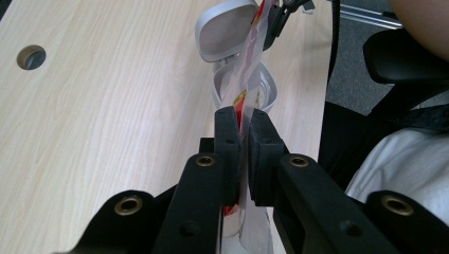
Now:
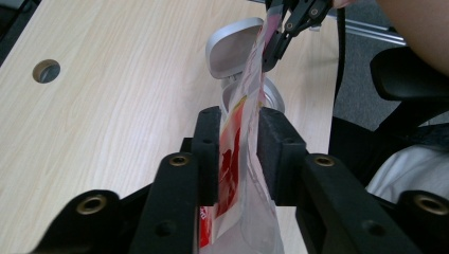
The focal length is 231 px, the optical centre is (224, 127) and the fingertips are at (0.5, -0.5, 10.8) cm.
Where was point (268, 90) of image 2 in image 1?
[261, 74]
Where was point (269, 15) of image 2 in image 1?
out of view
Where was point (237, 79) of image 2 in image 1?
[229, 63]
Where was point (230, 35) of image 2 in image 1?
[220, 15]
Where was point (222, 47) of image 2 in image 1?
[213, 28]
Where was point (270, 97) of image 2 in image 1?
[263, 82]
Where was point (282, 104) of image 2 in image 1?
[274, 89]
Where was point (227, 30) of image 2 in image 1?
[216, 9]
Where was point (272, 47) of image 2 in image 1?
[270, 23]
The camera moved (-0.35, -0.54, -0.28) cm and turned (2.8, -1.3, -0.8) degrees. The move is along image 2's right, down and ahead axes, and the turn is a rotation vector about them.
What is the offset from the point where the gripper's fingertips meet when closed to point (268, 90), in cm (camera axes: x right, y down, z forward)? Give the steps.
In image 1: (261, 74)
Lens distortion: small
With the camera's turn undone = (261, 74) rotated by (-2.8, 1.3, 0.8) degrees = (267, 86)
Disparity in y = 86 − 90 = -4 px, too small to triangulate
Depth by eye ≈ 30.5 cm
Right of the camera = (x − centre x) × depth ÷ focal length = (268 − 224) × 30.5 ÷ 231 = 5.8 cm
Down from the camera = (y − centre y) × depth ÷ focal length = (90 − 127) × 30.5 ÷ 231 = -4.9 cm
Offset = (right, down, depth) − fingertips = (5.8, -4.9, 30.5) − (0.5, -0.5, 10.8) = (5.3, -4.4, 19.7) cm
Would closing now pinch that exact spot? no
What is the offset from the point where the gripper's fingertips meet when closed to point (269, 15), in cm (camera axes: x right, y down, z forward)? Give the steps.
In image 1: out of view, so can't triangulate
Depth by eye ≈ 21.6 cm
Right of the camera = (x − centre x) × depth ÷ focal length = (269 − 224) × 21.6 ÷ 231 = 4.2 cm
Down from the camera = (y − centre y) × depth ÷ focal length = (15 − 127) × 21.6 ÷ 231 = -10.5 cm
Offset = (right, down, depth) − fingertips = (4.2, -10.5, 21.6) − (0.5, -0.5, 10.8) = (3.7, -10.0, 10.8) cm
Would closing now pinch that exact spot? no
